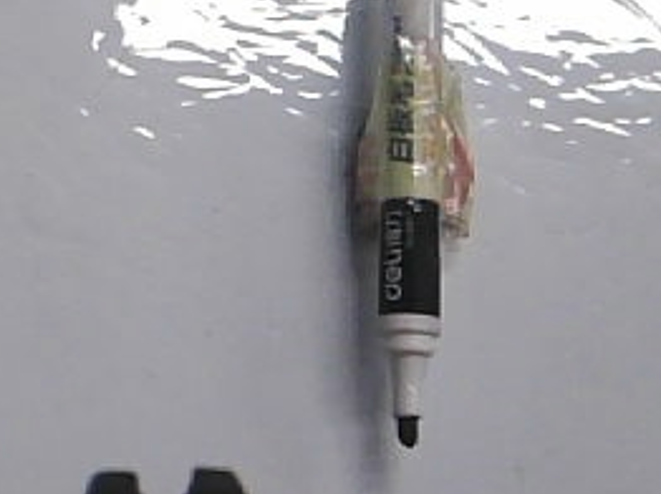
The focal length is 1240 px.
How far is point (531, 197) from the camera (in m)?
0.326
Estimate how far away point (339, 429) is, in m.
0.300
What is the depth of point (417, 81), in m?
0.306
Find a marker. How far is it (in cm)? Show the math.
Position in the image: (409, 94)
Edge pixels: (379, 173), (449, 170)
Apparent span = √((449 - 379)² + (173 - 170)²) = 70 px
Actual span ≈ 1.7 cm
Depth = focal length · actual span / apparent span = 1240 · 1.7 / 70 = 30.1 cm
